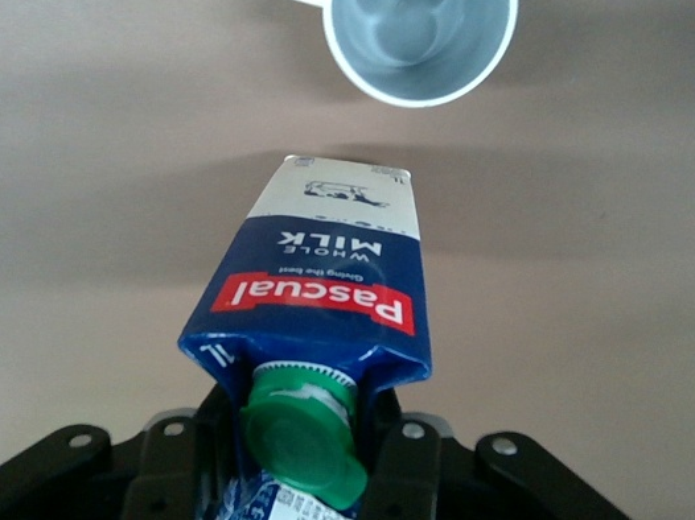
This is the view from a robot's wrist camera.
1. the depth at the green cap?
Looks like 125 mm.
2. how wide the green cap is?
28 mm
